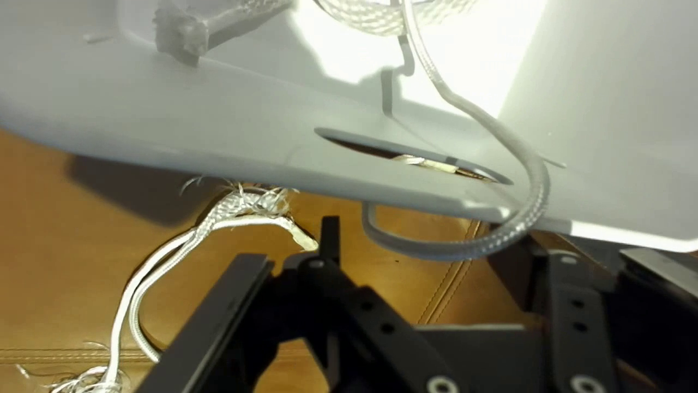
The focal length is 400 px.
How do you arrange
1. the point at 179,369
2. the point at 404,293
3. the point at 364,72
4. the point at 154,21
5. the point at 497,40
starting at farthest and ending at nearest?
the point at 404,293 → the point at 497,40 → the point at 364,72 → the point at 154,21 → the point at 179,369

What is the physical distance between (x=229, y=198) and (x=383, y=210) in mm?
122

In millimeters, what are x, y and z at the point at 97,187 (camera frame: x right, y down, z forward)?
(-158, -6, 252)

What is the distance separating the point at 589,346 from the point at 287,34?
8.43 inches

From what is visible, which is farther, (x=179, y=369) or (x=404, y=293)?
(x=404, y=293)

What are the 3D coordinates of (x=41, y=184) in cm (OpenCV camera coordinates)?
(-18.5, -0.7, 24.1)

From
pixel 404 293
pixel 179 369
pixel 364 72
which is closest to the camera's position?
pixel 179 369

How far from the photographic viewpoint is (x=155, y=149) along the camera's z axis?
8.7cm

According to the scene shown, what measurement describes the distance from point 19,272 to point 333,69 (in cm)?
24.1

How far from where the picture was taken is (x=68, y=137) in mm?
82

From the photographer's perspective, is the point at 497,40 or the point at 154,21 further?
the point at 497,40

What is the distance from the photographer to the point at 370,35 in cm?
25.1

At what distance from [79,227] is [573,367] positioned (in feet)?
0.932

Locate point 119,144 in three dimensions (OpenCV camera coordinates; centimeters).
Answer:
(-4.8, -1.1, 8.5)

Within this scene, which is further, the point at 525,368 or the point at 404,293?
the point at 404,293

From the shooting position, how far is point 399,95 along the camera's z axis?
0.278 m

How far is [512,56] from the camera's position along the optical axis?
0.299m

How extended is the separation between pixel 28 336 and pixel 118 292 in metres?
0.065

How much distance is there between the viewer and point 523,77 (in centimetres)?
30.2

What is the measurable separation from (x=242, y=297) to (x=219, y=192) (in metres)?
0.187

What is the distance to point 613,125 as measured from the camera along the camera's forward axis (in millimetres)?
239

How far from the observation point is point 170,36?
212 mm

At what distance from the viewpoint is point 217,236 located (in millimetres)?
291
